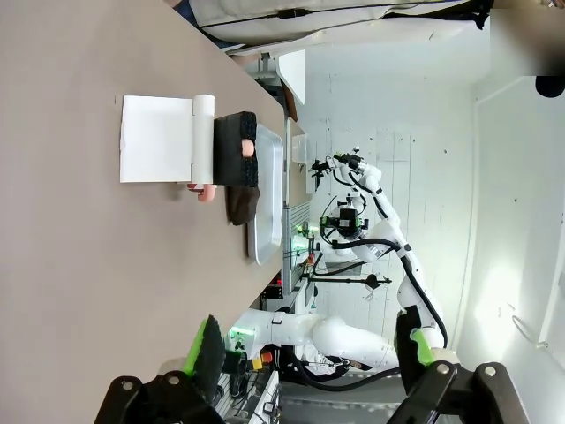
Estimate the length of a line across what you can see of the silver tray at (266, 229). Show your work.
Physical size ≈ 37.2 cm
Opposite edges: (263, 262), (267, 128)
Size in the image = √((267 − 263)² + (262 − 128)²) = 134 px
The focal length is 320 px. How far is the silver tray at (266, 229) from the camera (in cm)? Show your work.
Depth = focal length × physical size / size in the image = 320 × 37.2 / 134 = 88.8 cm
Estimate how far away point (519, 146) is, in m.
2.27
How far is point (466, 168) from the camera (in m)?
3.37
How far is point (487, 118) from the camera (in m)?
2.91
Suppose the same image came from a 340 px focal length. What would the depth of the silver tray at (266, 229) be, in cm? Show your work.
Depth = focal length × physical size / size in the image = 340 × 37.2 / 134 = 94.4 cm
